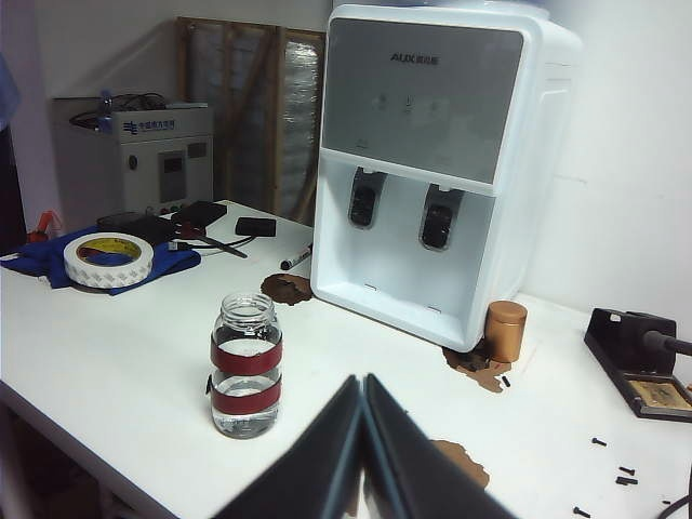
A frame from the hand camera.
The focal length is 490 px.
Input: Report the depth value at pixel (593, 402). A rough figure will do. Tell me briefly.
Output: It's about 548 mm away.
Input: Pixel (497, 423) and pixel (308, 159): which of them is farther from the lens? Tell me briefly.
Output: That's pixel (308, 159).
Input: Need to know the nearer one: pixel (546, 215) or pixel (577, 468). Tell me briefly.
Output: Pixel (577, 468) is closer to the camera.
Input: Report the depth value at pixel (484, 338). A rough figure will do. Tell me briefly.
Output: Estimated at 621 mm.
